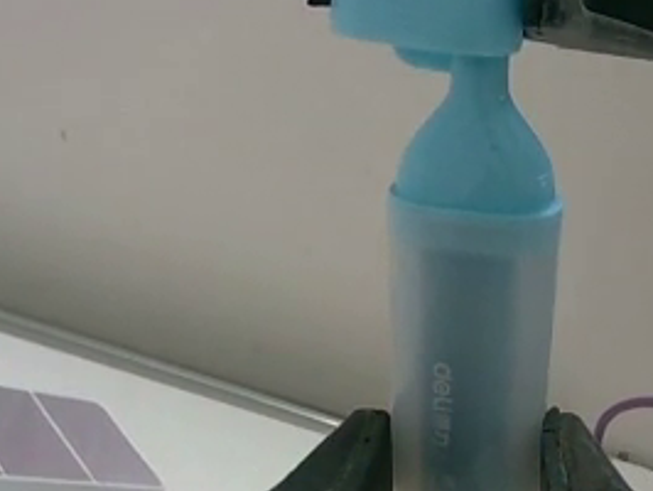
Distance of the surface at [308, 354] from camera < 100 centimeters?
Yes.
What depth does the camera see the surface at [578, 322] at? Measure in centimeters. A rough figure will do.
About 79 centimeters.
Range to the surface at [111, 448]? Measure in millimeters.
About 611 millimeters.
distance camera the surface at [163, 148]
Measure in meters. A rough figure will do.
About 0.82 meters.
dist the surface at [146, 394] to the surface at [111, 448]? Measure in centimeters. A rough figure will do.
About 18 centimeters.
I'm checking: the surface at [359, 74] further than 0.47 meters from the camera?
Yes.
